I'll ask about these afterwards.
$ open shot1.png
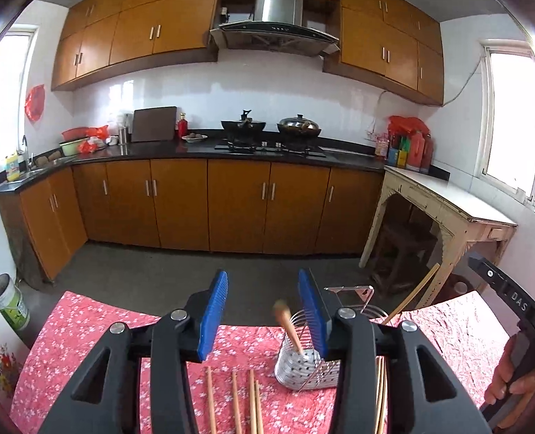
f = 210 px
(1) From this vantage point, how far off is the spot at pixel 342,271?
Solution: 151.6 centimeters
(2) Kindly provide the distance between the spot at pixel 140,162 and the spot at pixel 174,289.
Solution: 84.3 centimeters
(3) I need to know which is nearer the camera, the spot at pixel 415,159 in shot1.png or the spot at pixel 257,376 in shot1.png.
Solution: the spot at pixel 257,376 in shot1.png
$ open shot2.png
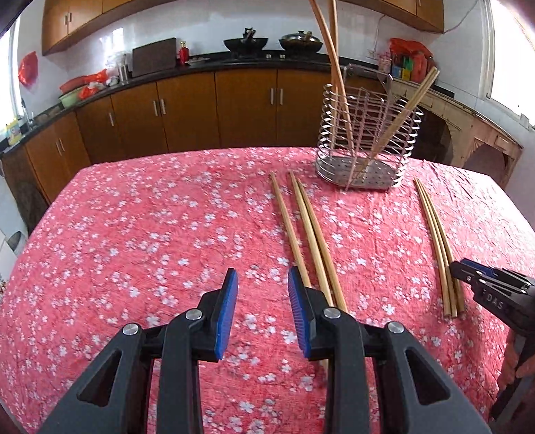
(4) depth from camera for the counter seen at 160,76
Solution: 100.9 centimeters
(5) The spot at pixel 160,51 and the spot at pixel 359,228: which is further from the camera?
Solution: the spot at pixel 160,51
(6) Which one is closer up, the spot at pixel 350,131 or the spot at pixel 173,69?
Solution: the spot at pixel 350,131
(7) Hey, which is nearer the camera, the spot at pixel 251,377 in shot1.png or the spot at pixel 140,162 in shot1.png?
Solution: the spot at pixel 251,377 in shot1.png
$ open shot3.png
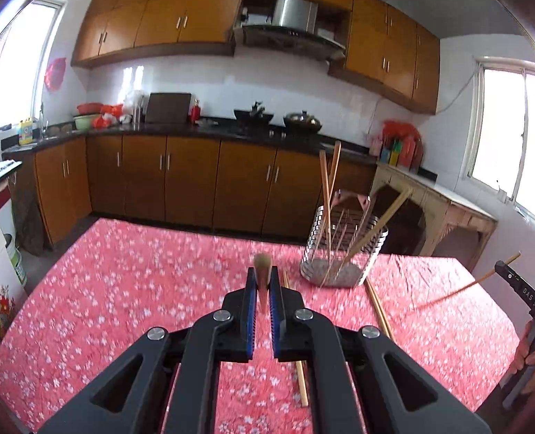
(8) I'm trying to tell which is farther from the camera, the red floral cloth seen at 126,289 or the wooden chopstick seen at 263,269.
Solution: the red floral cloth
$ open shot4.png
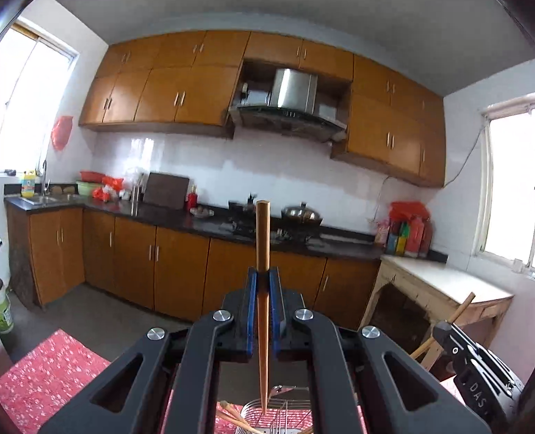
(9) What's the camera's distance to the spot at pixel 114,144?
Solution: 178.7 centimeters
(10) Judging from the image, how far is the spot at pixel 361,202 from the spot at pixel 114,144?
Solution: 264.1 centimeters
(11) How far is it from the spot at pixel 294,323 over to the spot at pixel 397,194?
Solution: 227.5 centimeters
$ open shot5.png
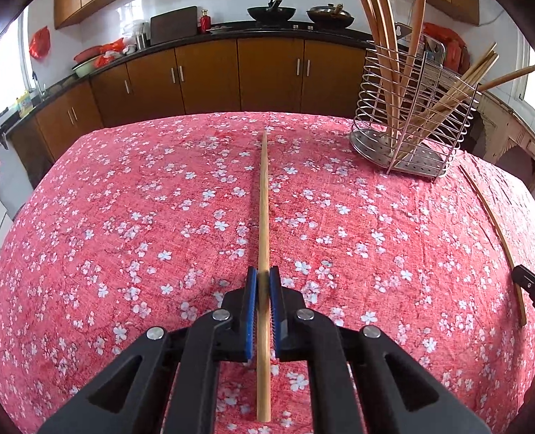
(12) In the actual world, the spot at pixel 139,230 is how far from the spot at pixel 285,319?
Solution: 13.9 centimeters
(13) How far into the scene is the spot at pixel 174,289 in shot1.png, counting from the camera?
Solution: 118.1 centimeters
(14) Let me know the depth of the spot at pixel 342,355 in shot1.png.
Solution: 6.0 centimeters
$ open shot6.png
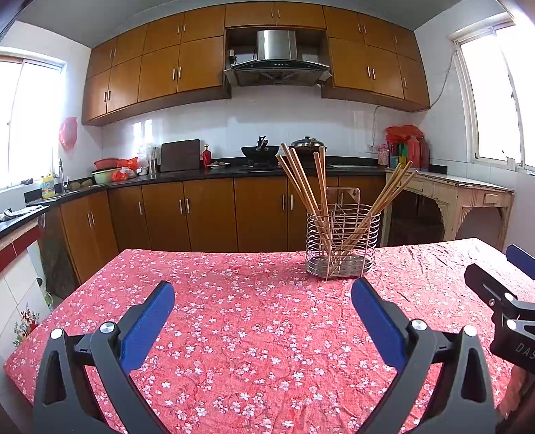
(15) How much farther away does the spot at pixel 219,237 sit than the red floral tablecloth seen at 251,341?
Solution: 135.6 centimeters
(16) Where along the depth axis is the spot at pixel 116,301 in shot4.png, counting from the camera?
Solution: 134.0 centimeters
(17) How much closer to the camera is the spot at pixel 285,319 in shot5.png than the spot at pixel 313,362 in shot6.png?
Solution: 14.0 centimeters
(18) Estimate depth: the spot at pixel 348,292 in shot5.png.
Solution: 12.5 centimeters
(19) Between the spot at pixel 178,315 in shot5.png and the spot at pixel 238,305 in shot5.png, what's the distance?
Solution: 5.5 centimeters
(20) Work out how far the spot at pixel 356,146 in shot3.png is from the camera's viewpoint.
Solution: 198.9 centimeters
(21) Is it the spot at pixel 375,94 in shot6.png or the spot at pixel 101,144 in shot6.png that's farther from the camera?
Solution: the spot at pixel 101,144 in shot6.png
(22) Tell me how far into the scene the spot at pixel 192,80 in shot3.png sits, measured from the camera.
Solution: 159.4 centimeters
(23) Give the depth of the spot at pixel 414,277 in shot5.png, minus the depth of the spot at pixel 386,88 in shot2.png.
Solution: -101.1 centimeters
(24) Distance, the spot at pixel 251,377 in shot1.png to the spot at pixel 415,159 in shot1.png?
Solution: 195.6 centimeters
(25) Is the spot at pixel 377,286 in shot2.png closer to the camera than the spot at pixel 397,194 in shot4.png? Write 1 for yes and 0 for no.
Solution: 1
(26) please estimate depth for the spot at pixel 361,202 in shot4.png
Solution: 190.2 centimeters
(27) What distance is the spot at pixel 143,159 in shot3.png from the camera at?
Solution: 132.0 centimeters
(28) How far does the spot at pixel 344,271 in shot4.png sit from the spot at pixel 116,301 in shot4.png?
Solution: 179.6 centimeters
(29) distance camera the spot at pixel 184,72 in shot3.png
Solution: 154.6 centimeters
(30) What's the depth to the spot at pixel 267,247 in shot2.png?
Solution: 21.2 centimeters
